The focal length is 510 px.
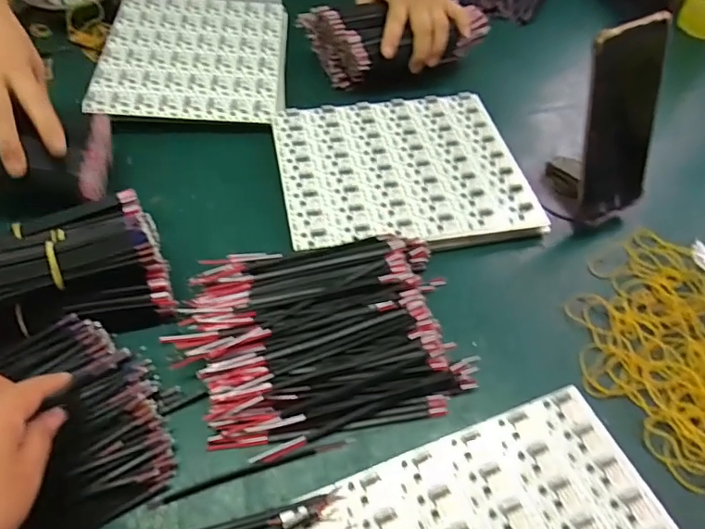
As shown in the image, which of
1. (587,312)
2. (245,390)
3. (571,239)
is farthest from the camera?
(571,239)

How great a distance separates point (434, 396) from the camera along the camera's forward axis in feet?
1.253

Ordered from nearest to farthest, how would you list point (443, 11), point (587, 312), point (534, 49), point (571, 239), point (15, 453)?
point (15, 453) → point (587, 312) → point (571, 239) → point (443, 11) → point (534, 49)

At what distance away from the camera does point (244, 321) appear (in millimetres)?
393

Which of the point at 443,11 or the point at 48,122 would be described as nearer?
the point at 48,122

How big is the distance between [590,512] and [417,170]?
325 mm

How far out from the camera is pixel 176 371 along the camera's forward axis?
38.7cm

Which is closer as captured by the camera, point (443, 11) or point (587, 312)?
point (587, 312)

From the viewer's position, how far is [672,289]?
1.428ft

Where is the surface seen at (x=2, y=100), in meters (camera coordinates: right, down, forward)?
(-0.293, -0.137, 0.428)

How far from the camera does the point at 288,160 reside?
0.515 meters

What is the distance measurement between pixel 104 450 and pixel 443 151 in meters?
0.403

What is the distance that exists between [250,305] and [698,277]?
384mm

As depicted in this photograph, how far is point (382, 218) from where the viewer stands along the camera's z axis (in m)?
0.474

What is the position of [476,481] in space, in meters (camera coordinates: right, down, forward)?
(0.085, 0.148, 0.349)

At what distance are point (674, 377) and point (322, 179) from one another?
0.340 metres

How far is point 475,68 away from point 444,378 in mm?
529

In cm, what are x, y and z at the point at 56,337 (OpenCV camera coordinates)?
(-22.0, 5.4, 37.7)

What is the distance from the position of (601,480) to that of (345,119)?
40.8cm

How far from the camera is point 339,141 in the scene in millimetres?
535

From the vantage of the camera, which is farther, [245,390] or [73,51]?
[73,51]

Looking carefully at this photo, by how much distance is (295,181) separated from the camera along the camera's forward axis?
1.630 feet

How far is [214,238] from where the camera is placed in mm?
470
